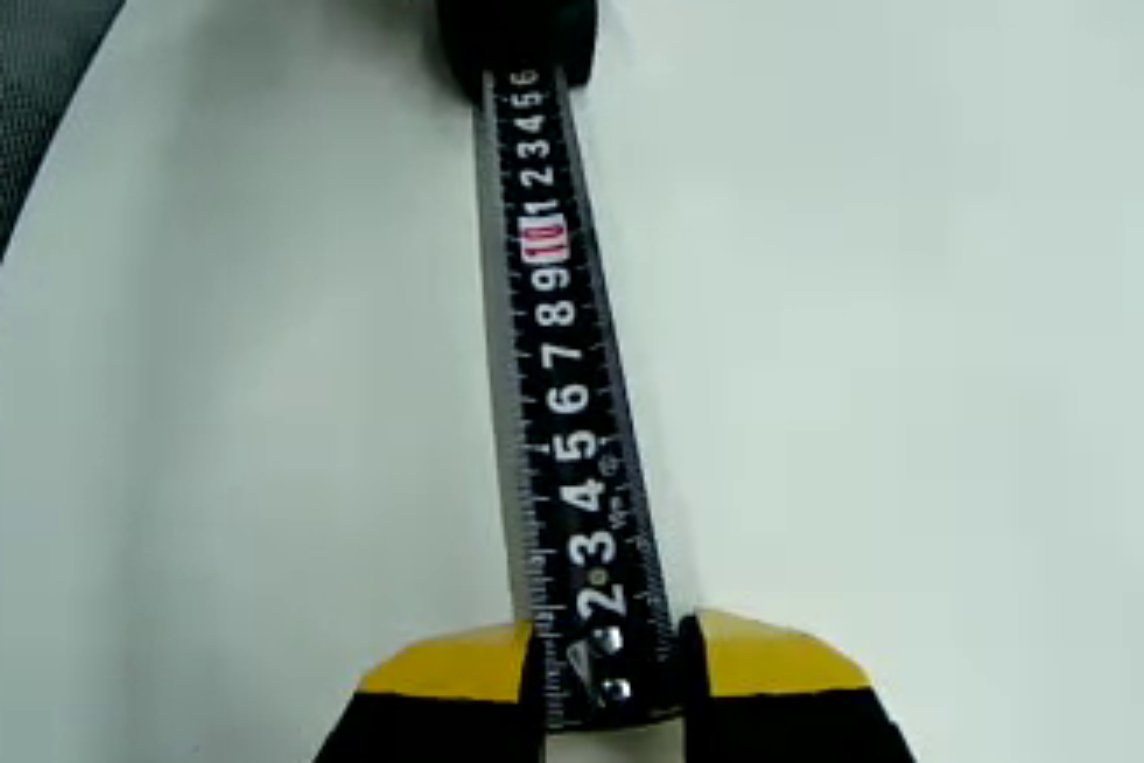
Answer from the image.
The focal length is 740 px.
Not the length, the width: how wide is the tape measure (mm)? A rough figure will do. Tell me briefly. It's about 25 mm across.
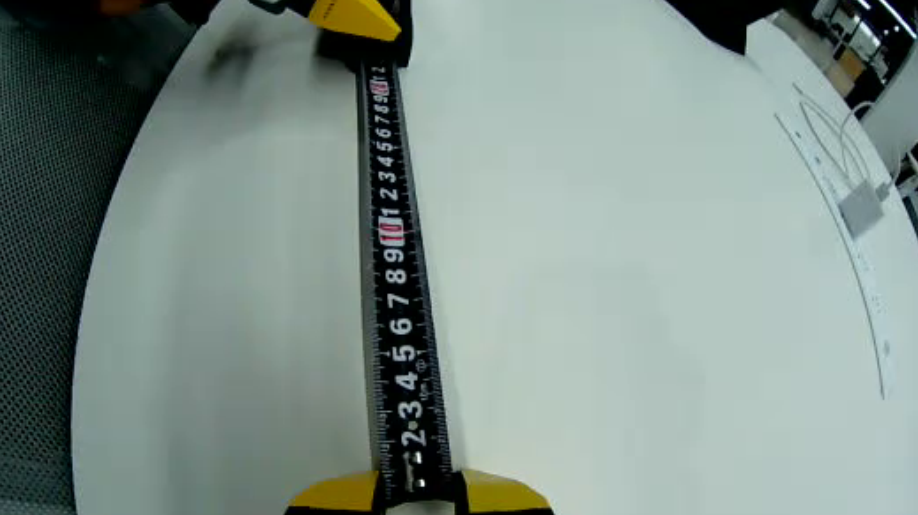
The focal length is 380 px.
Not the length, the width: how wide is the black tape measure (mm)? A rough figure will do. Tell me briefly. It's about 24 mm across.
